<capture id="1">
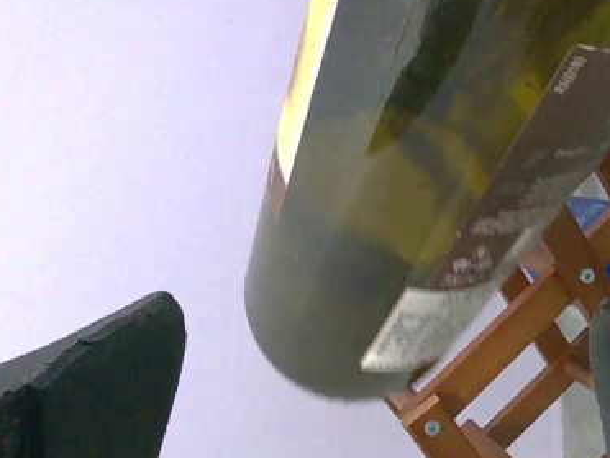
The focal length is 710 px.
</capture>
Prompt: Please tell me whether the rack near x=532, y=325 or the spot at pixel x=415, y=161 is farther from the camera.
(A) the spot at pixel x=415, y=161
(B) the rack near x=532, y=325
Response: B

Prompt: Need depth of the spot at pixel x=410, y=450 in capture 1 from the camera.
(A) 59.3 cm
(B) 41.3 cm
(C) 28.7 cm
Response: A

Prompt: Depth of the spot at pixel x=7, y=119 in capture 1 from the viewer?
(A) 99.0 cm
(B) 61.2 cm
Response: B

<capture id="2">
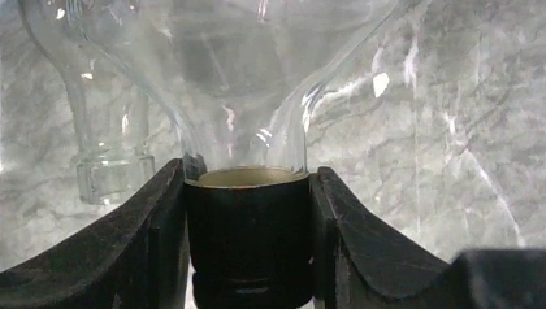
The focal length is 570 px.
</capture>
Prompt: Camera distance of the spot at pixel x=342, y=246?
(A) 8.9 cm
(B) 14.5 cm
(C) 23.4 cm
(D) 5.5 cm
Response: A

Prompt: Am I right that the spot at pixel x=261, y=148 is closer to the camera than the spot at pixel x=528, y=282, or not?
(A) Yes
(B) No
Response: B

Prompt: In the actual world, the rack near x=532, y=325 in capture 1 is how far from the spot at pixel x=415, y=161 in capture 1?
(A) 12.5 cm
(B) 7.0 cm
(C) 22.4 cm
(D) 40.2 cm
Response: C

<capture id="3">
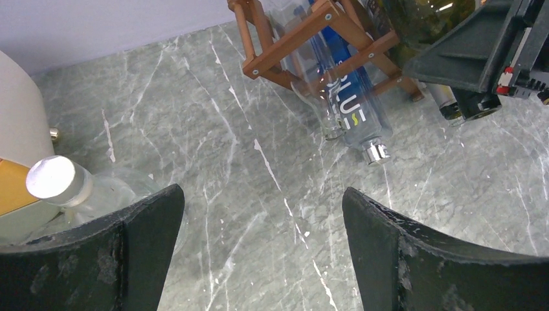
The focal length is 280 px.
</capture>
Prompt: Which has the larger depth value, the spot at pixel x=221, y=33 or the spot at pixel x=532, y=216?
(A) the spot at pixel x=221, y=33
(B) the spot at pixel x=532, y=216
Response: A

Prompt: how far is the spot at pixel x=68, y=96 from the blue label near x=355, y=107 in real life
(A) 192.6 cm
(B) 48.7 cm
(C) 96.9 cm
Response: B

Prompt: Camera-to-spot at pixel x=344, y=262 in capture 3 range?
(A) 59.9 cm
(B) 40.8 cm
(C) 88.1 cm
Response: B

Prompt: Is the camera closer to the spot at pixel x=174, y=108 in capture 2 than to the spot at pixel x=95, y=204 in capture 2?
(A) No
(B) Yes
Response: B

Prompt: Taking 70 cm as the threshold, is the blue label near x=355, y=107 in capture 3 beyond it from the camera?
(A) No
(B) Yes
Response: A

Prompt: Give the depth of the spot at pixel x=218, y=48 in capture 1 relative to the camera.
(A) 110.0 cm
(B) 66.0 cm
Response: B

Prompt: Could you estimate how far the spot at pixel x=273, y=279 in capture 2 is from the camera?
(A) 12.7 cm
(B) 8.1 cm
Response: A

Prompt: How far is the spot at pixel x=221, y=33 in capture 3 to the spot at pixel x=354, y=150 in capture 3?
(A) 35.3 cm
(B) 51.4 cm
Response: A

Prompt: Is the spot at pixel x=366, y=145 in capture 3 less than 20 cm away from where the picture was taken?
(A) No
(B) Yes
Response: A

